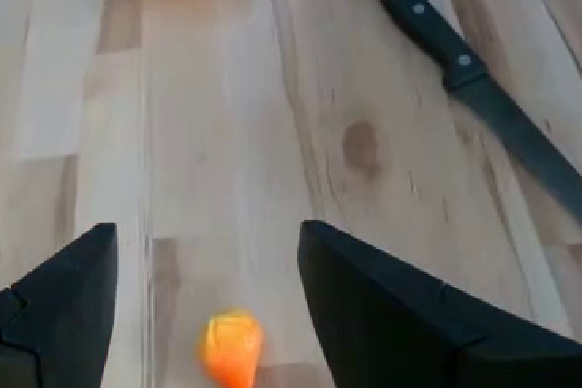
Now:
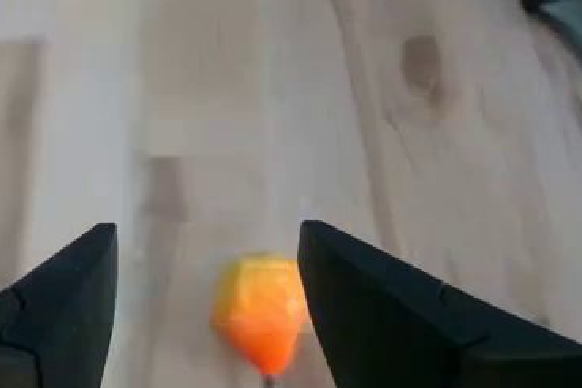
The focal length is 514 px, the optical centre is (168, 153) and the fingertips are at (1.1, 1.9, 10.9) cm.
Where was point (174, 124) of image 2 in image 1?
[172, 213]
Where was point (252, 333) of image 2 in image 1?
[225, 367]
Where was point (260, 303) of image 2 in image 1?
[224, 346]
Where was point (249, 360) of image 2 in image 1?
[224, 387]
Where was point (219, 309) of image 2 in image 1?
[204, 351]
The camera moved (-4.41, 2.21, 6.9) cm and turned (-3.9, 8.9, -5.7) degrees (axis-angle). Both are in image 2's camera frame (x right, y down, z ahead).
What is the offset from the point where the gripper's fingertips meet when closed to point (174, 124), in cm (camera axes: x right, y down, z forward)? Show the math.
In image 1: (172, 213)
Lens distortion: small
Without the rotation = (172, 213) rotated by (3.9, -8.9, 5.7) degrees = (88, 174)
Parallax in x = 88 − 174 = -86 px
Pixels from centre = 88 − 168 = -80 px
Depth = (focal length × move right − pixels from centre × move ahead) / parallax = (514 × (-4.41) − (-80) × 6.9) / (-86) = (-2266.74 − (-552)) / (-86) = -1714.74 / (-86) = 19.9 cm
Right of the camera = (x − centre x) × depth / focal length = (174 − 168) × 19.9 / 514 = 0.2 cm
Down from the camera = (y − centre y) × depth / focal length = (124 − 153) × 19.9 / 514 = -1.1 cm
Offset = (right, down, depth) − fingertips = (0.2, -1.1, 19.9) − (1.1, 1.9, 10.9) = (-0.9, -3.0, 9.0) cm
Between the fingers? no
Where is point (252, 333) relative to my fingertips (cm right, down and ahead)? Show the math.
In image 1: (225, 367)
Lens distortion: small
Without the rotation = (225, 367) rotated by (3.9, -8.9, 5.7) degrees = (125, 327)
Parallax in x = 125 − 252 = -127 px
Pixels from centre = 125 − 168 = -43 px
Depth = (focal length × move right − pixels from centre × move ahead) / parallax = (514 × (-4.41) − (-43) × 6.9) / (-127) = (-2266.74 − (-296.7)) / (-127) = -1970.04 / (-127) = 15.5 cm
Right of the camera = (x − centre x) × depth / focal length = (252 − 168) × 15.5 / 514 = 2.5 cm
Down from the camera = (y − centre y) × depth / focal length = (333 − 153) × 15.5 / 514 = 5.4 cm
Offset = (right, down, depth) − fingertips = (2.5, 5.4, 15.5) − (1.1, 1.9, 10.9) = (1.4, 3.5, 4.6) cm
Between the fingers? no
